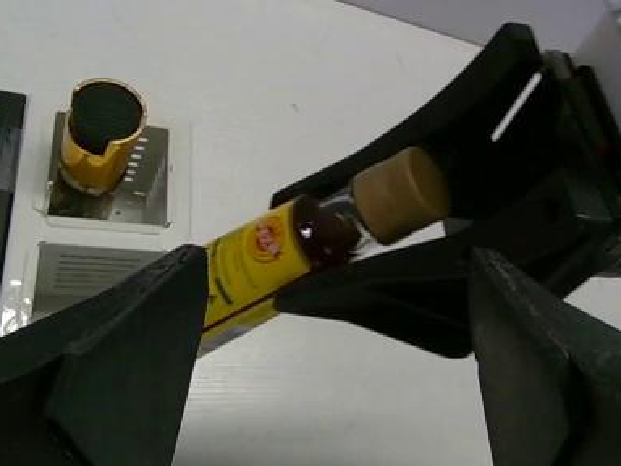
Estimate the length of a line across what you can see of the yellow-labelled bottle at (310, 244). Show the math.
Actual size ≈ 2.8 cm
Opposite edges: (288, 203), (323, 268)
Size in pixels = √((323 − 288)² + (268 − 203)²) = 74 px
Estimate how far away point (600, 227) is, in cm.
17.8
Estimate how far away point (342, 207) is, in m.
0.229
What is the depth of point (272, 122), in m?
0.652
